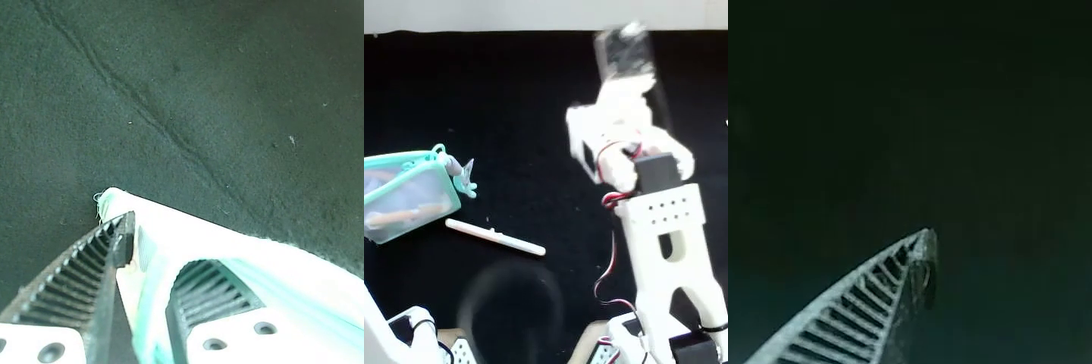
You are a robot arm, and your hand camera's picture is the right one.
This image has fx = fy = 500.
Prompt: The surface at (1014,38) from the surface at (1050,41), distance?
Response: Estimated: 1.2 inches.

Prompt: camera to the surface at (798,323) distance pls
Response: Its depth is about 4.0 inches.

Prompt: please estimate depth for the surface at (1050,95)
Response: 14.9 inches or so.

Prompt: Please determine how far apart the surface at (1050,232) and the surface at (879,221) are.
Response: 4.5 inches or so.

